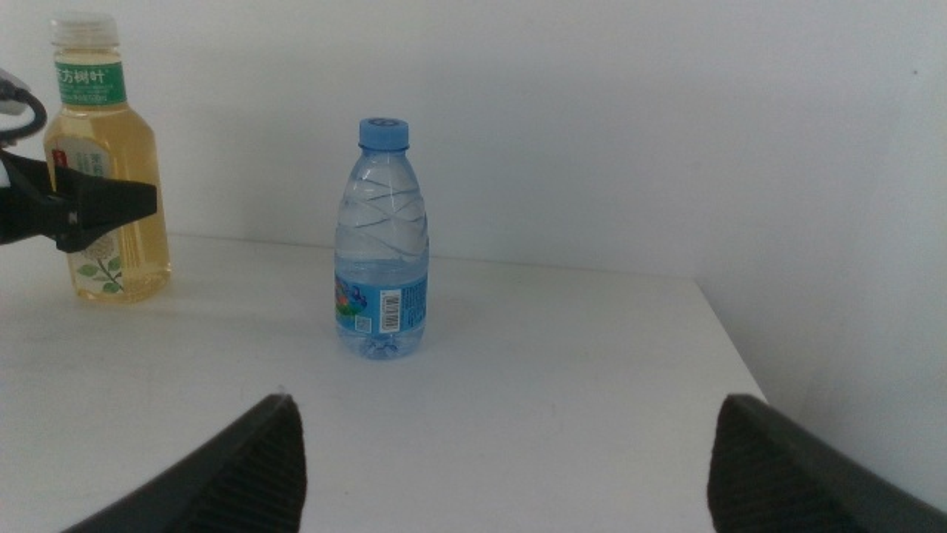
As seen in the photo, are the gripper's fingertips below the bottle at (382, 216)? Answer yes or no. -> Yes.
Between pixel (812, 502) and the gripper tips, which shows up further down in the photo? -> In the photo, pixel (812, 502) appears further down.
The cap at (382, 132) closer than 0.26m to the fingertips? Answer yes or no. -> No.
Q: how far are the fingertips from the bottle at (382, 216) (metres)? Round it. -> The bottle at (382, 216) is 0.33m away.
